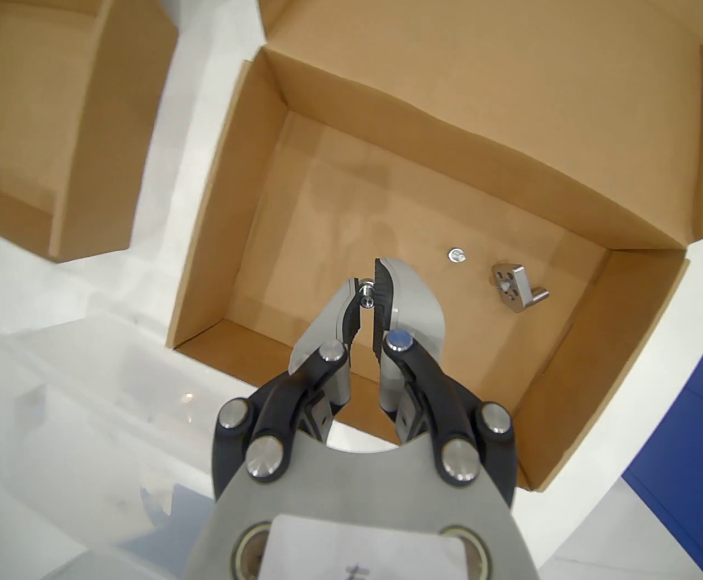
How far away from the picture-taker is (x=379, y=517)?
5.2 centimetres

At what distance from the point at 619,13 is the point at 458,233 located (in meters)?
0.183

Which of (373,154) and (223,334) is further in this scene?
(223,334)

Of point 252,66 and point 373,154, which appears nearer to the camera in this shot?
point 252,66

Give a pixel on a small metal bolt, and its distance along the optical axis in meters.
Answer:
(365, 295), 0.125 meters

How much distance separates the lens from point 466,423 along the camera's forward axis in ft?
0.217

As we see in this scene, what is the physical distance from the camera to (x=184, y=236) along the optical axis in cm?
25.3

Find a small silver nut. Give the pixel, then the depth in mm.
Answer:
(456, 256), 227 mm

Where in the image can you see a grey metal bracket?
[517, 286]

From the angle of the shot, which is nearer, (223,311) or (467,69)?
(467,69)

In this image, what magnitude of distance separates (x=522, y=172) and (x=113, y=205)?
12.76 inches

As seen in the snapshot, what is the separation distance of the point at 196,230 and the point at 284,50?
0.125 m

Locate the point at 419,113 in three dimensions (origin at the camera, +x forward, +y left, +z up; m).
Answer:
(0.154, -0.043, 0.108)

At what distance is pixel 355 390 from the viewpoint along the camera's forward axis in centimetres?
24.2

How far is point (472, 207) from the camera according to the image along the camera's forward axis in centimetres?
21.9

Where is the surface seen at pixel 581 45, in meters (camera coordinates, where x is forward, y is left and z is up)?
(0.144, -0.148, 0.157)

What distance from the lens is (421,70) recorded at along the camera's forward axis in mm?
148

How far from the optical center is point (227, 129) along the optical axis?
15.7 centimetres

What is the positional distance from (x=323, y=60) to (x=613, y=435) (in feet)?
1.406

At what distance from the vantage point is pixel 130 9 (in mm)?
160
